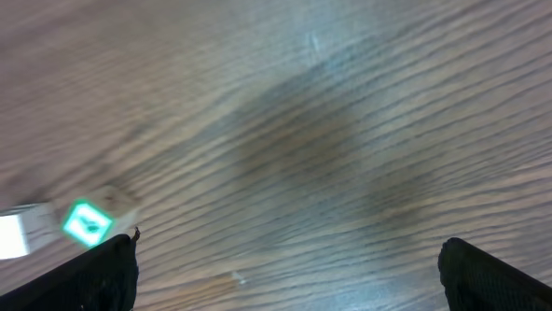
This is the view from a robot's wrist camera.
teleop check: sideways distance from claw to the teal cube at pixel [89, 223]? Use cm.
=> Maybe 13.9 cm to the left.
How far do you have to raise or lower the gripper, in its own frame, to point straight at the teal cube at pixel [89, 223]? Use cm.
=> The gripper should go 6.3 cm down.
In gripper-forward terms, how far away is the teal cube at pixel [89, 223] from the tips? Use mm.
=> I'd say 88 mm.
